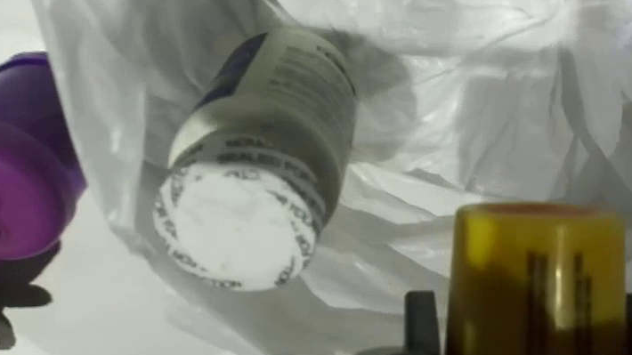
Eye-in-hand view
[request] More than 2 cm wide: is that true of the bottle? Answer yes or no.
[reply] yes
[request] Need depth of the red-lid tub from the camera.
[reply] The depth is 14.5 cm.
